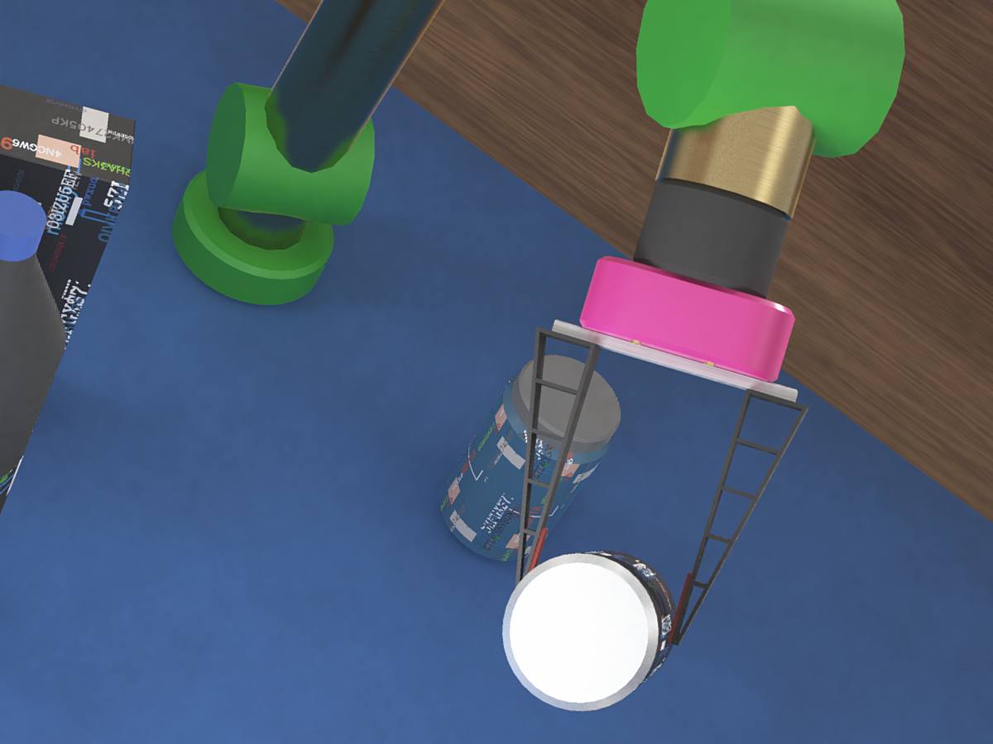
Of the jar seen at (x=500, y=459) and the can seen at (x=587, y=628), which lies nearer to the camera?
the can
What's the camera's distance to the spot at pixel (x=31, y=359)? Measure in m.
about 1.00 meters
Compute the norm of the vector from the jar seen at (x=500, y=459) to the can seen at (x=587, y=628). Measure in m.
about 0.44 meters
